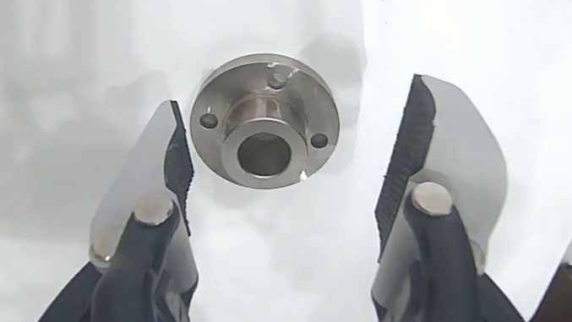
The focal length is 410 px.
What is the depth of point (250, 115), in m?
0.134
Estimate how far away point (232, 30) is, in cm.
13.9
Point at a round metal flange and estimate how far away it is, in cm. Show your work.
Position in the image: (264, 117)
Opposite edges: (249, 56), (277, 186)
Apparent size = √((277 − 249)² + (186 − 56)²) = 133 px
Actual size ≈ 4.7 cm
Distance = focal length × actual size / apparent size = 410 × 4.7 / 133 = 14.5 cm
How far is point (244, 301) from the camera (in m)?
0.212
